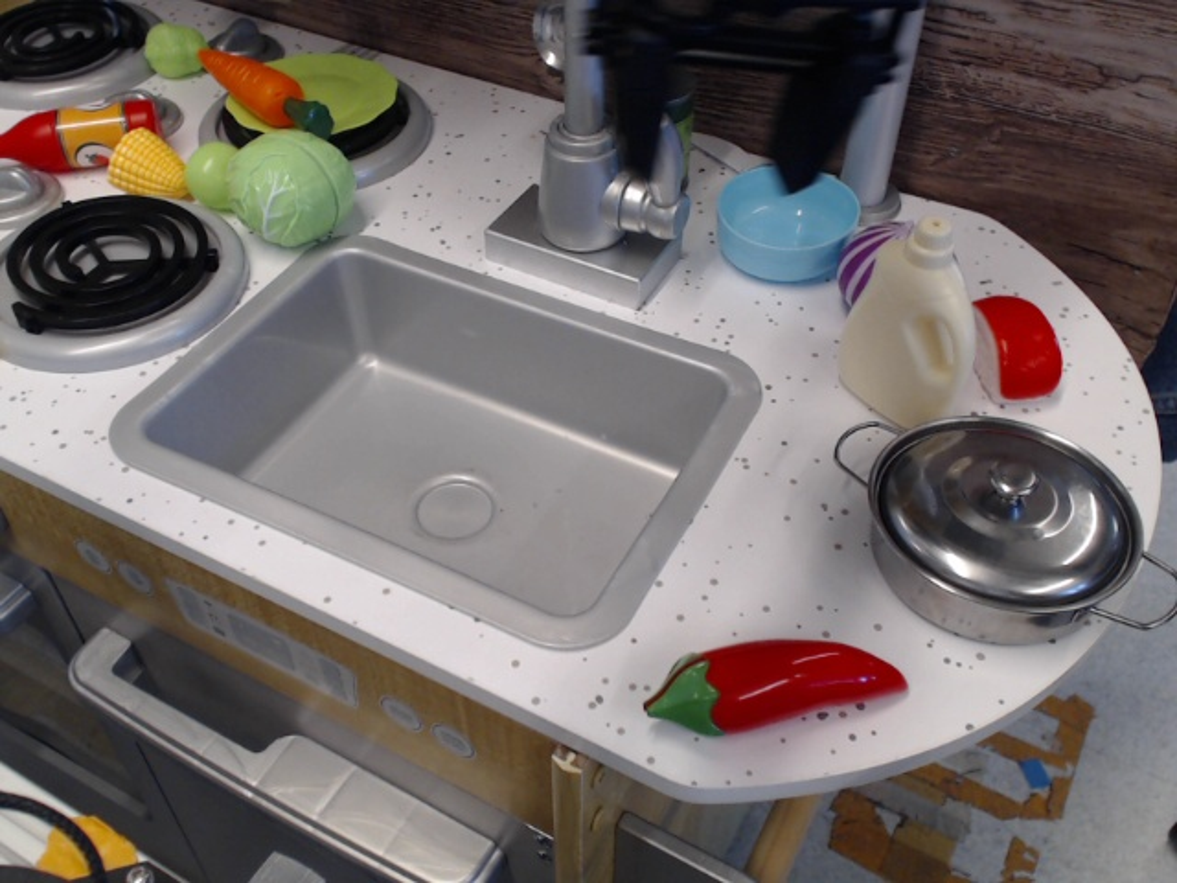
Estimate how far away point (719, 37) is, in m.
0.339
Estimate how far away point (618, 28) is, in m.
0.332
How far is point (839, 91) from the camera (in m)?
0.346
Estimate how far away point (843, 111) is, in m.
0.352
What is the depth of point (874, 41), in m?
0.344
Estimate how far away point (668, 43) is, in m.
0.338
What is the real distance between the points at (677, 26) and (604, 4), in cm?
2.5
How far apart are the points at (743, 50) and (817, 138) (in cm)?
3.8
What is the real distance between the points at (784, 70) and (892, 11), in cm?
3.6
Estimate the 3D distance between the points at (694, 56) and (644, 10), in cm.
2.3
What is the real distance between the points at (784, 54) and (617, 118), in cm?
5.5
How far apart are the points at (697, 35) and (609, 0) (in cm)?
2.9
